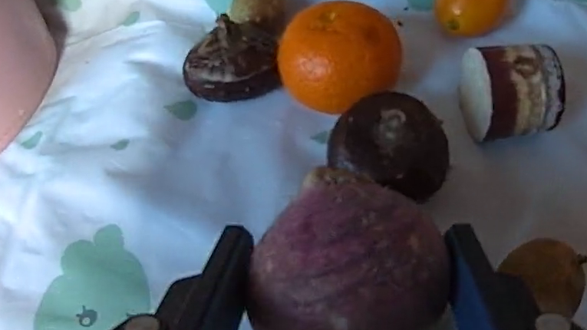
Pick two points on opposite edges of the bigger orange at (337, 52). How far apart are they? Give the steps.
Physical size ≈ 4.6 cm
Edge pixels: (282, 81), (393, 25)
Apparent size = √((393 - 282)² + (81 - 25)²) = 124 px
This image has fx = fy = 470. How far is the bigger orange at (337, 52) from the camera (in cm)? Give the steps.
Distance from the camera = focal length · physical size / apparent size = 470 · 4.6 / 124 = 17.4 cm
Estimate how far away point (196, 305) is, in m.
0.082
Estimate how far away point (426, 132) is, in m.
0.145
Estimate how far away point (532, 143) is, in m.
0.165
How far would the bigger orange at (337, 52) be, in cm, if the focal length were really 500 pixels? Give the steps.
Distance from the camera = focal length · physical size / apparent size = 500 · 4.6 / 124 = 18.5 cm
